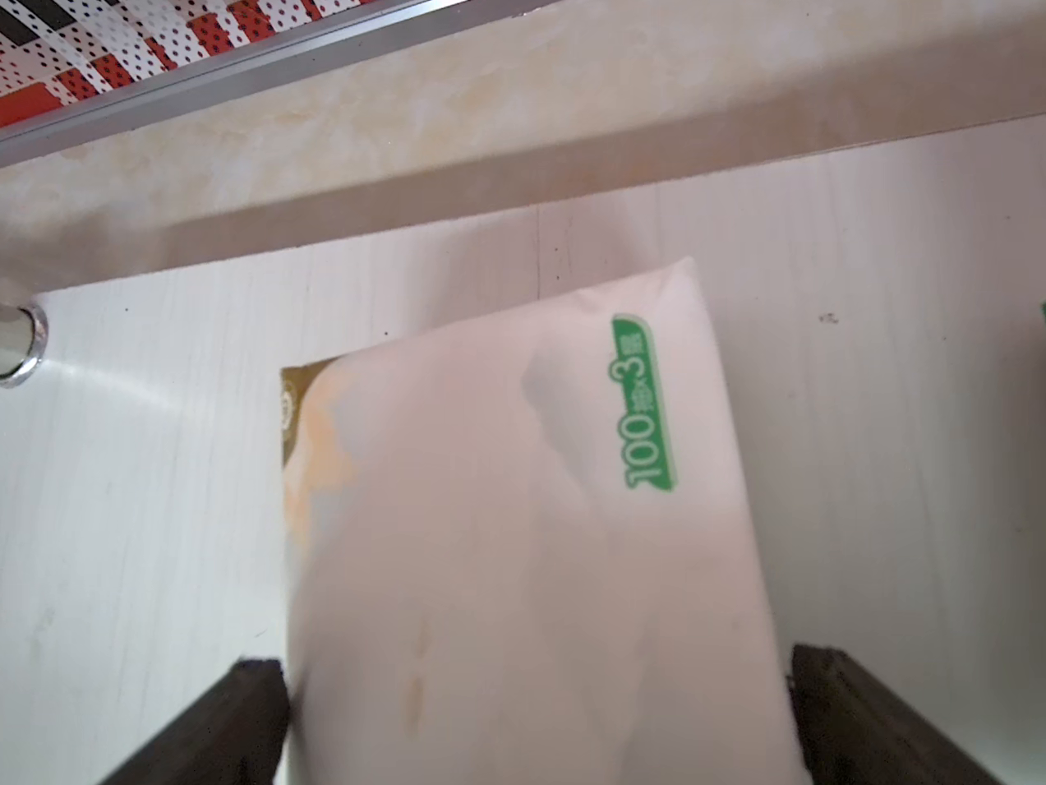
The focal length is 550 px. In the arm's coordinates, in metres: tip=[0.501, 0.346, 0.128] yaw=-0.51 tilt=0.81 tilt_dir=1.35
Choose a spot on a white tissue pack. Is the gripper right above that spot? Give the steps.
White tissue pack: pixel (509, 540)
Going straight down, the gripper lands at: (536, 700)
Offset right in the picture ≈ 0.001 m
Offset up in the picture ≈ 0.025 m
Picture right, in the arm's axes = (cos(yaw), sin(yaw)) = (cos(-0.51), sin(-0.51)) = (0.873, -0.488)
Picture up, in the arm's axes = (-sin(yaw), cos(yaw)) = (0.488, 0.873)
Move = offset right · picture right + offset up · picture up = 0.001 · (0.873, -0.488) + 0.025 · (0.488, 0.873) = (0.013, 0.021) m
New position = tip + move = (0.501, 0.346) + (0.013, 0.021) = (0.514, 0.367) m
Length of the move = √(0.013² + 0.021²) = 0.025 m
Lined up (within 0.02 m)? 0.025 ≥ 0.02, so no
